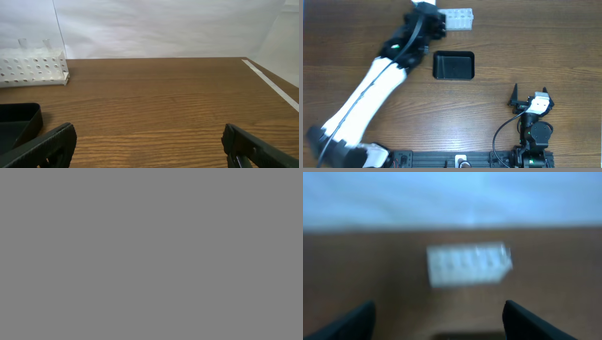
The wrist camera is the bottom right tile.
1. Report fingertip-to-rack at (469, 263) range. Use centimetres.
28.4 centimeters.
